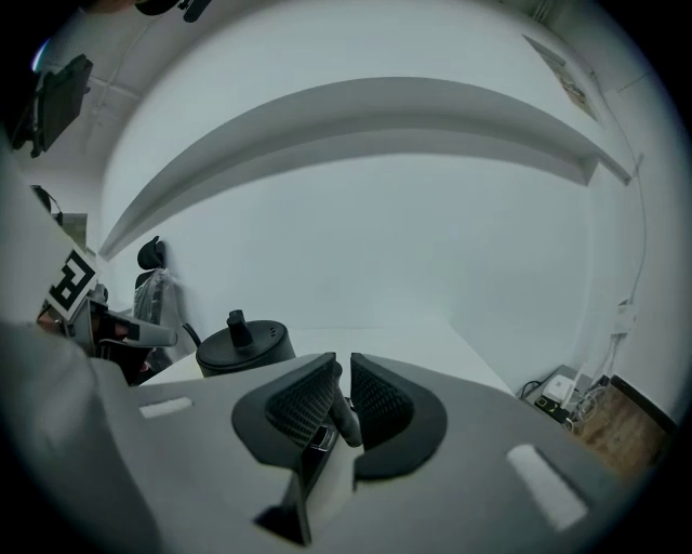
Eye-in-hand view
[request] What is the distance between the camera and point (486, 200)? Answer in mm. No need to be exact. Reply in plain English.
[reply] I'd say 407 millimeters.
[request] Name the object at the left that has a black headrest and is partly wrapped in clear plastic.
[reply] An office chair
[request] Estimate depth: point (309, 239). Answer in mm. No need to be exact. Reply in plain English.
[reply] I'd say 517 millimeters.
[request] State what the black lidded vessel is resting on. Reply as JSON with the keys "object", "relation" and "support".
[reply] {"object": "black lidded vessel", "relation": "on", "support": "white table"}
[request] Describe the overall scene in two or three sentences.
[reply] A wide fisheye view shows a gripper with two black textured fingers in a room with pale walls. A black lidded vessel stands ahead on a white surface, with a plastic-covered chair to the left. Cables and small electrical items lie near the floor on the right.
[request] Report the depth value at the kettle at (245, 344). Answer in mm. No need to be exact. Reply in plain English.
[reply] About 137 millimeters from the camera.
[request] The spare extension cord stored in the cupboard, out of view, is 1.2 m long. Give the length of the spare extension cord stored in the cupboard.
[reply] 1.2 m
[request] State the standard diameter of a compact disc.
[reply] A standard compact disc is 12 centimetres in diameter.
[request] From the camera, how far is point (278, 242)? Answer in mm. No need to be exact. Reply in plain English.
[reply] Around 535 millimeters.
